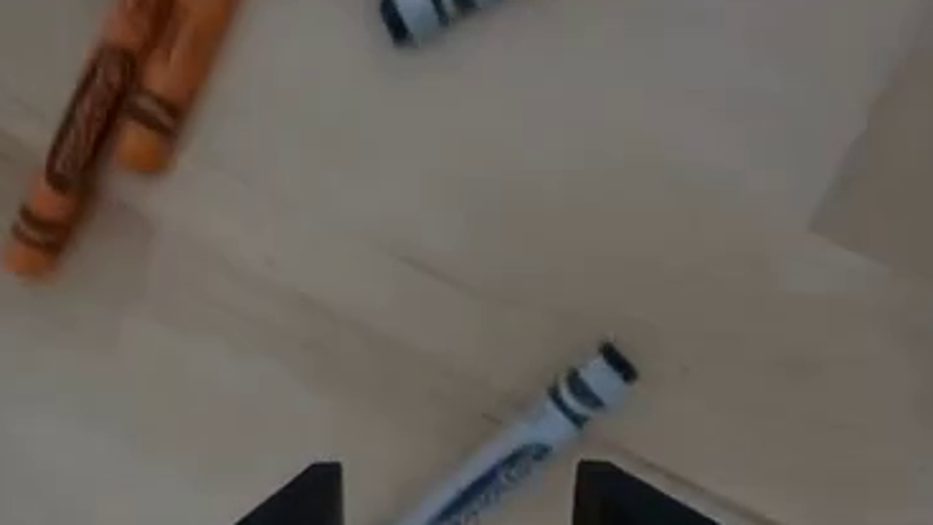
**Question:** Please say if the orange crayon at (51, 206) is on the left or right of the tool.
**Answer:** That's left.

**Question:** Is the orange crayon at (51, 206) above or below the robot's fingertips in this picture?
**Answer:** The orange crayon at (51, 206) appears above the robot's fingertips in the picture.

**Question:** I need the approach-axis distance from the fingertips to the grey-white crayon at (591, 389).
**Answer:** That'd be 3.4 centimeters.

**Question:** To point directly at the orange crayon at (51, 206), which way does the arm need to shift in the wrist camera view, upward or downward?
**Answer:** Up, in the camera frame.

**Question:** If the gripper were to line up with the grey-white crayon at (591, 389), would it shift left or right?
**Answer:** Hmm, right.

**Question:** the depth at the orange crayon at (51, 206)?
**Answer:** It's 15.6 centimeters away.

